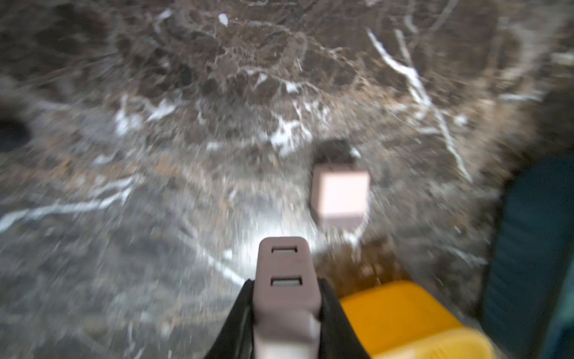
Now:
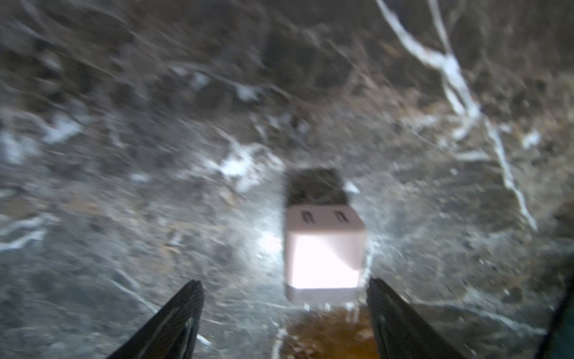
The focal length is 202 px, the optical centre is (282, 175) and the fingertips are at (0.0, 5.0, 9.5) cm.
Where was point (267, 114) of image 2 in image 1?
[303, 101]
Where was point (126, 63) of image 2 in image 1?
[216, 66]
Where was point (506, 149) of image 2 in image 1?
[447, 126]
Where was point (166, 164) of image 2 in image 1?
[233, 135]
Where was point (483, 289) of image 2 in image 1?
[442, 227]
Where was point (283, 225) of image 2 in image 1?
[309, 181]
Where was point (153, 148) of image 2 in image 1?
[225, 123]
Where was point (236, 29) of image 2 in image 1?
[287, 47]
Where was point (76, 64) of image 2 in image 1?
[182, 65]
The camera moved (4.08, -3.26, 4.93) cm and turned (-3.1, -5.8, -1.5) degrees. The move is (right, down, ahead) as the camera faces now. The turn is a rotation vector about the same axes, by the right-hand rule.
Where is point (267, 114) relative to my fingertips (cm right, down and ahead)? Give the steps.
Match in image 1: (303, 101)
Lens distortion: small
With the camera's turn undone = (303, 101) rotated by (3.1, 5.8, 1.5) degrees = (327, 88)
Parallax in x = 327 - 267 = 60 px
Pixels from centre = 327 - 282 = 45 px
Depth = (focal length * move right - pixels from centre * move ahead) / parallax = (202 * 4.08 - 45 * 4.93) / 60 = (824.16 - 221.85) / 60 = 602.31 / 60 = 10.0 cm
Right of the camera ~ -0.8 cm
Down from the camera ~ -2.8 cm
Offset = (right, down, depth) - fingertips = (-0.8, -2.8, 10.0) - (0.0, 5.0, 9.5) = (-0.8, -7.8, 0.5) cm
Between the fingers? no
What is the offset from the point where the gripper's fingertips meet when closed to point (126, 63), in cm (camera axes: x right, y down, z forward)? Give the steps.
Match in image 1: (216, 66)
Lens distortion: small
With the camera's turn undone = (216, 66) rotated by (3.1, 5.8, 1.5) degrees = (239, 53)
Parallax in x = 239 - 126 = 113 px
Pixels from centre = 239 - 282 = -43 px
Depth = (focal length * move right - pixels from centre * move ahead) / parallax = (202 * 4.08 - (-43) * 4.93) / 113 = (824.16 - (-211.99)) / 113 = 1036.15 / 113 = 9.2 cm
Right of the camera ~ -7.2 cm
Down from the camera ~ -4.8 cm
Offset = (right, down, depth) - fingertips = (-7.2, -4.8, 9.2) - (0.0, 5.0, 9.5) = (-7.2, -9.8, -0.3) cm
Between the fingers? no
